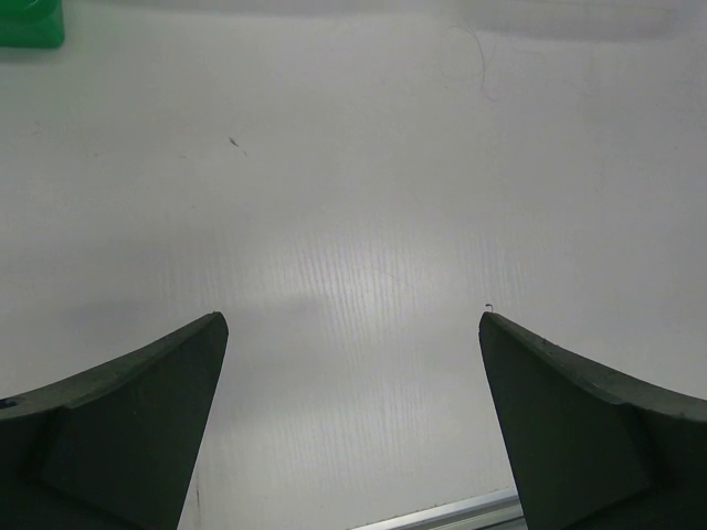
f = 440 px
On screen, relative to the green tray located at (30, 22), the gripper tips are lower.
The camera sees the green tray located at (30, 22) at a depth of 22.3 cm.
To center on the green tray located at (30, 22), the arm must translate left.
